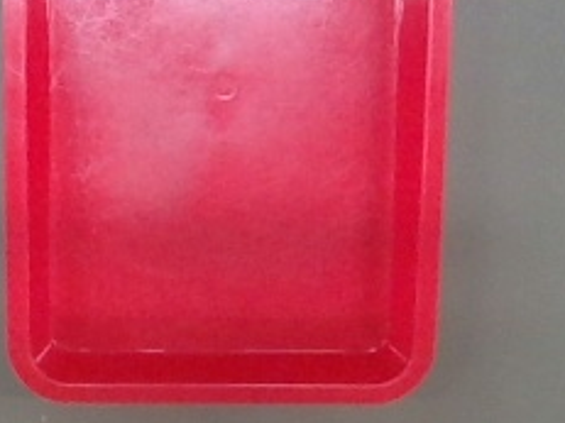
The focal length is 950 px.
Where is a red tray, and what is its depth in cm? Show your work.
Position in the image: (231, 15)
Opposite edges: (8, 127), (443, 127)
Size in pixels = 443 − 8 = 435 px
Real size ≈ 26.1 cm
Depth = focal length × real size ÷ size in pixels = 950 × 26.1 ÷ 435 = 57.0 cm
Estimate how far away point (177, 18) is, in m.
0.584
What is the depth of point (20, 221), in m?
0.574
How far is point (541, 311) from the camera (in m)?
0.611
